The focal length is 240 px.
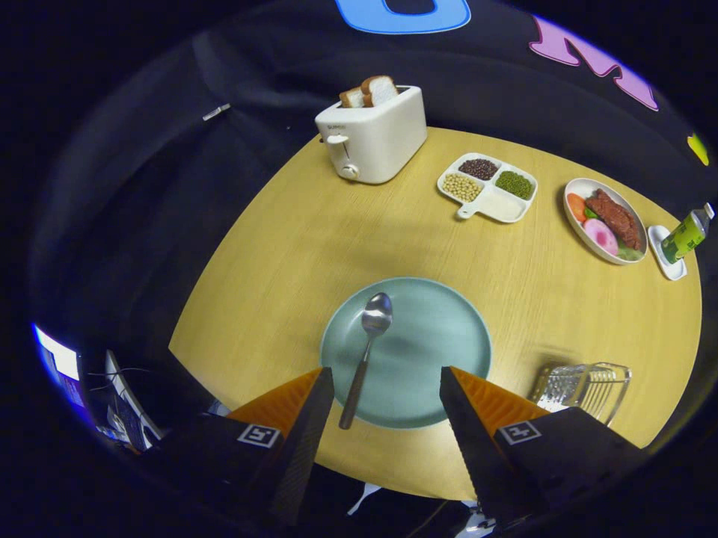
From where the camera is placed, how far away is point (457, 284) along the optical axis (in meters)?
0.30

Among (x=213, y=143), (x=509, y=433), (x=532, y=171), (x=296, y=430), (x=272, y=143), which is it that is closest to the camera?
(x=509, y=433)

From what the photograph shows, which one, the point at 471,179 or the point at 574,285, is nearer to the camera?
the point at 574,285

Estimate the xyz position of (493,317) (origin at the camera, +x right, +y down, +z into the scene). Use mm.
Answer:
(167, 69, 266)

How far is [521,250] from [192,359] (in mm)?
619

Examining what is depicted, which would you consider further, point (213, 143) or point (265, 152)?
point (265, 152)

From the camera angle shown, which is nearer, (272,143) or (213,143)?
(213,143)

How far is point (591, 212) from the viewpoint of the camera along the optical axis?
271 millimetres

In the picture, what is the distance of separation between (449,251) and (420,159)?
0.27m

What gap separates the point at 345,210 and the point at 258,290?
8.73 inches

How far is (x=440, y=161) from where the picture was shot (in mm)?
442

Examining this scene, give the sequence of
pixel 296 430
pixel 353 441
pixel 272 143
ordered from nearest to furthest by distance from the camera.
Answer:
pixel 296 430 → pixel 353 441 → pixel 272 143

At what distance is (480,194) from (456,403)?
14.43 inches

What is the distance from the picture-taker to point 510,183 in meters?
0.35

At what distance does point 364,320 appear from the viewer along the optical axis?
1.000ft

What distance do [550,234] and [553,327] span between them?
172 millimetres

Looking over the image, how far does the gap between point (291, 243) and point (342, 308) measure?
0.19m

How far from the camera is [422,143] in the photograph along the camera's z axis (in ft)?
1.61

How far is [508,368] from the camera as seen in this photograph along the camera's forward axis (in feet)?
0.75

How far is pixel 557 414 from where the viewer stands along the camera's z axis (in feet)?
0.18

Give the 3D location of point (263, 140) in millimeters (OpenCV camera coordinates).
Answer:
(-355, -525, 713)

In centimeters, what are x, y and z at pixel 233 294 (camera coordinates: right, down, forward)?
(-23.3, 5.1, 40.9)

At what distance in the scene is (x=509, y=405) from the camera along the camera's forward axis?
0.08 m
